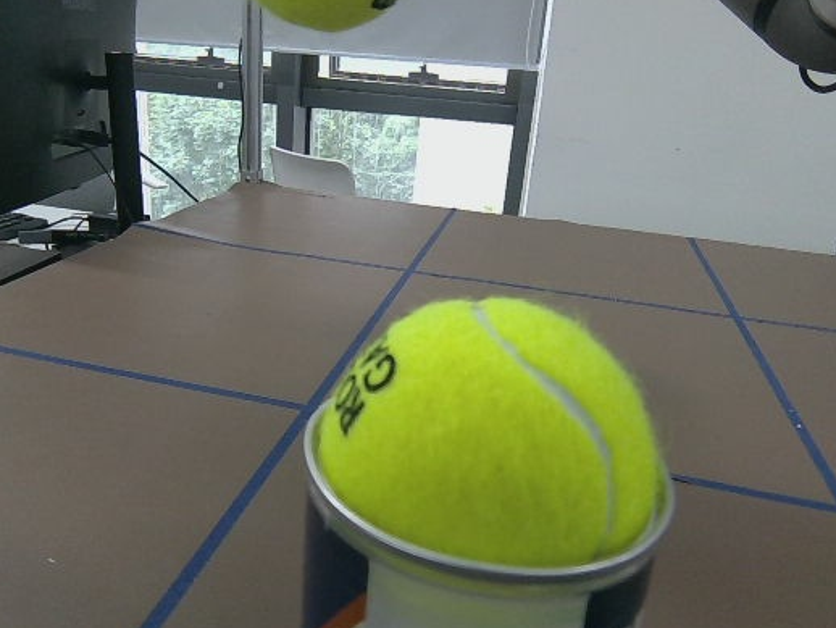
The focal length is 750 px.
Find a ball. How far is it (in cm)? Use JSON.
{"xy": [488, 435], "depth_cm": 12.9}
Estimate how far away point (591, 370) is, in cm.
13.9
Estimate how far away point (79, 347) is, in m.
0.68
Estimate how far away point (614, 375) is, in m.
0.14
